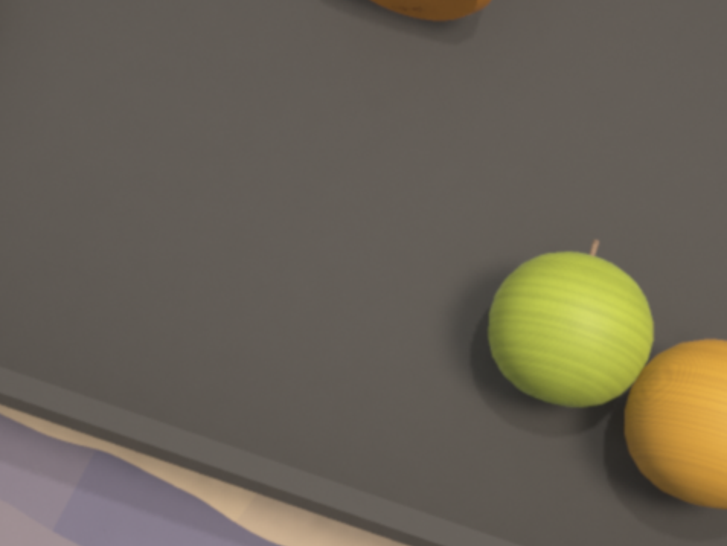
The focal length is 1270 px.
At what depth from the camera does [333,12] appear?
0.631 meters

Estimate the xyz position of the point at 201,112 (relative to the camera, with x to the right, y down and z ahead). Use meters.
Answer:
(-0.078, -0.078, 0.615)

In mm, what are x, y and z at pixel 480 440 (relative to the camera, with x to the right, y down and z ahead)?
(54, 76, 583)

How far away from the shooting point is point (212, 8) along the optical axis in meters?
0.629

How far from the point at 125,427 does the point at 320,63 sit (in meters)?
0.216

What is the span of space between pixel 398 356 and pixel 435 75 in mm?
141

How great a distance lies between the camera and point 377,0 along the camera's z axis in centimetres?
62.2

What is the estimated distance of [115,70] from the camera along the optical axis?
61.8 cm

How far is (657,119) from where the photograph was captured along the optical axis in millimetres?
626

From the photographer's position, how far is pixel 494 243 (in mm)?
607

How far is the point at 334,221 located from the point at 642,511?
0.639 feet

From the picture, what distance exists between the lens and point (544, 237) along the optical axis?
60.9 centimetres

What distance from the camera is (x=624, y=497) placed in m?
0.580

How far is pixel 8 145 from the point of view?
606 mm

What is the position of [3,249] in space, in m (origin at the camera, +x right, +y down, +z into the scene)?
(-0.169, -0.011, 0.594)
